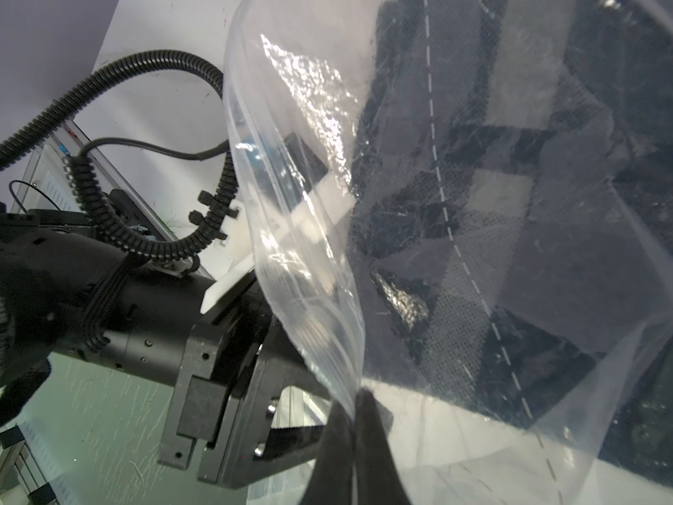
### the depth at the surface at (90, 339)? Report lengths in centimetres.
about 14.8 cm

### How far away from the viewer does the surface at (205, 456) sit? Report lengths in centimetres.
about 13.6 cm

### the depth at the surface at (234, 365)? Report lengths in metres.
about 0.142 m

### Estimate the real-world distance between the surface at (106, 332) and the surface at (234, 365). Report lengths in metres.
about 0.072 m

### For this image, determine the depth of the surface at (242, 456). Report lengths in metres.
about 0.139 m

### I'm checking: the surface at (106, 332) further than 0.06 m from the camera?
yep

